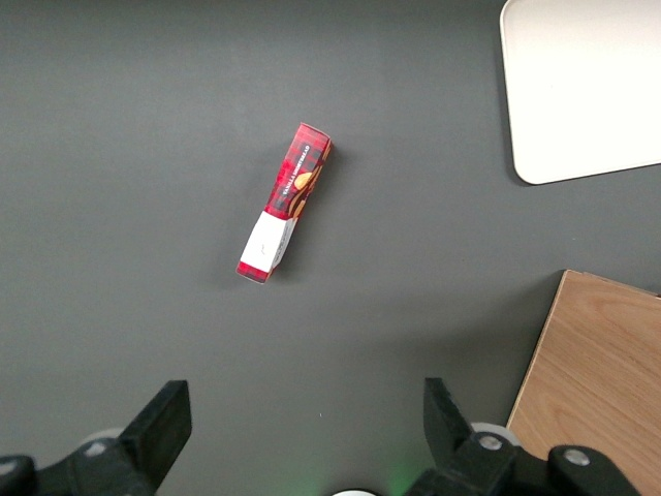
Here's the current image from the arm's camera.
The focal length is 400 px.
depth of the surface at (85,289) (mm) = 642
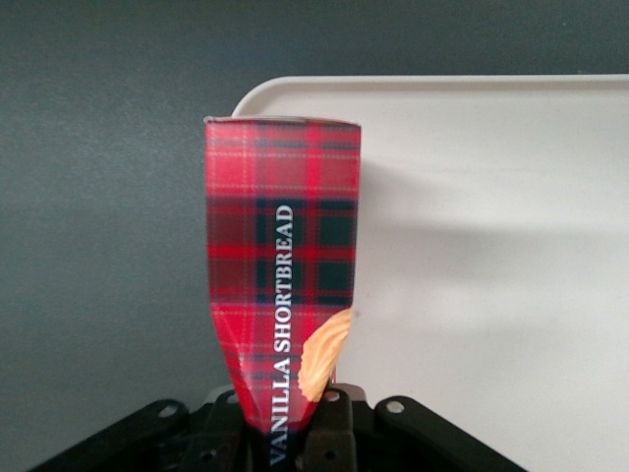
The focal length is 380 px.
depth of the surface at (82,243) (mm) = 215
